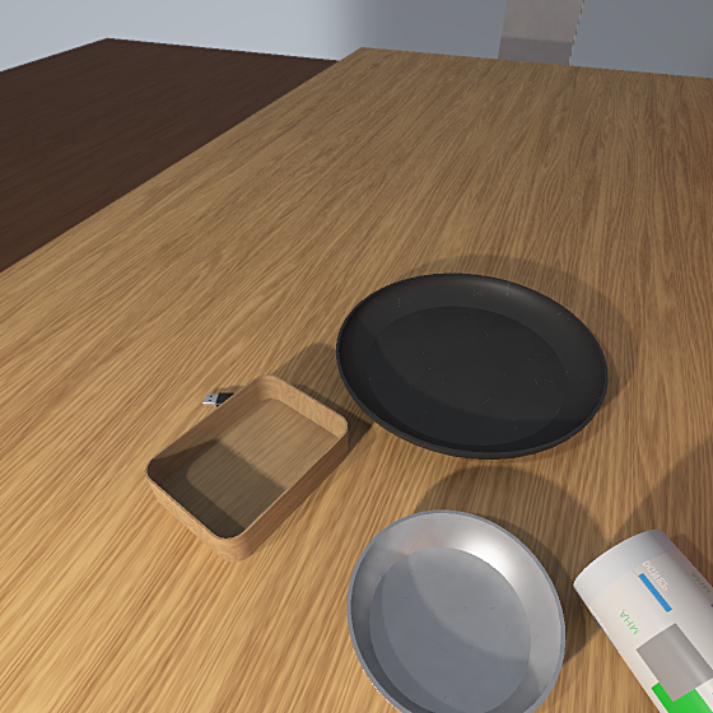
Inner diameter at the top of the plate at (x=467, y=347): 246 millimeters
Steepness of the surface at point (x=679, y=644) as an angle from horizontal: 36°
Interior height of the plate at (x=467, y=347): 25 millimeters
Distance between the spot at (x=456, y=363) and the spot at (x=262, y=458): 211 millimeters
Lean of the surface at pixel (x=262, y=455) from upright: 90°
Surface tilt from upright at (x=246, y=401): 0°
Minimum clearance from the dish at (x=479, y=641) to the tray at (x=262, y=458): 70 millimeters
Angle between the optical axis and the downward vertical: 47°
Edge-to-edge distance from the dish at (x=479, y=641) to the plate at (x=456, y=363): 53 millimeters
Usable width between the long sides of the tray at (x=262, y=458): 100 millimeters
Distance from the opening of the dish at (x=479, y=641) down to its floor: 27 millimeters
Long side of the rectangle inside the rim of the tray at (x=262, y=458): 133 millimeters
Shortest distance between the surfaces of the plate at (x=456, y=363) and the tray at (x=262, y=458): 21 millimeters
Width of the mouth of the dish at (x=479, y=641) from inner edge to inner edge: 127 millimeters
